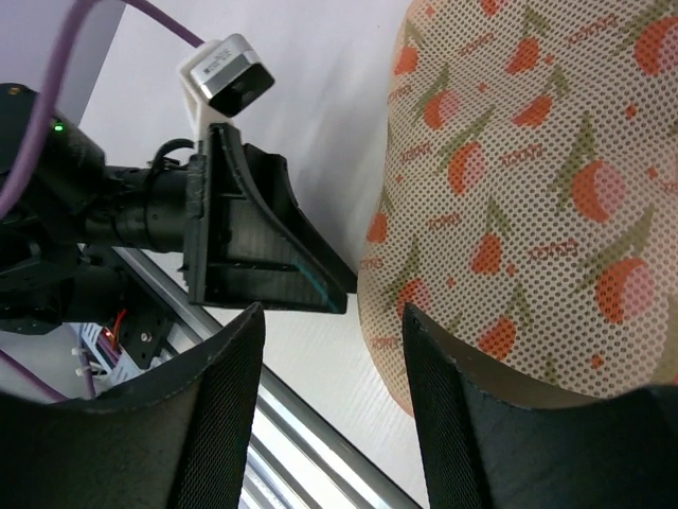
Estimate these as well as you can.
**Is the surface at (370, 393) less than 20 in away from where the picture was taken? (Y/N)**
Y

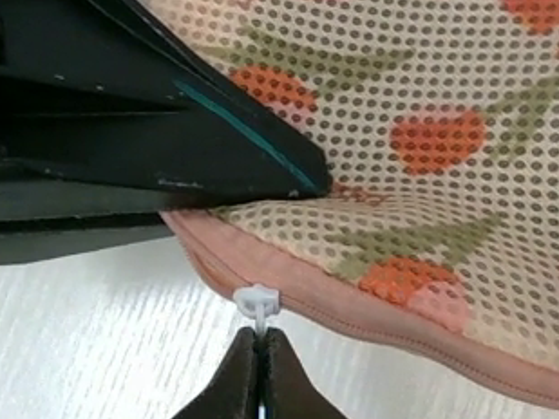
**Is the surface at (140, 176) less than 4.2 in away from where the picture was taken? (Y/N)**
N

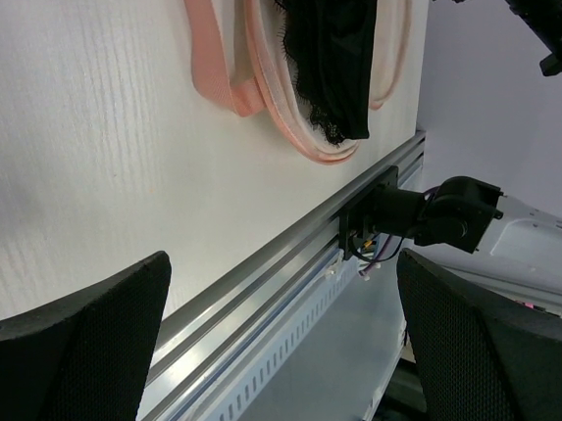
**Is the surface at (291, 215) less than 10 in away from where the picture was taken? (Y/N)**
N

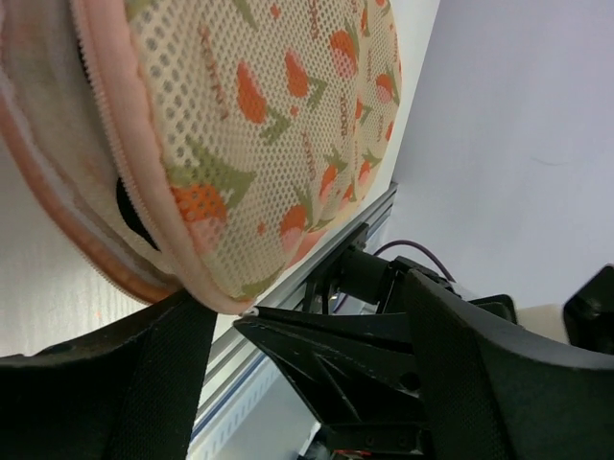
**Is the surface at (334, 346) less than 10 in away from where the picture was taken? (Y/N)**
Y

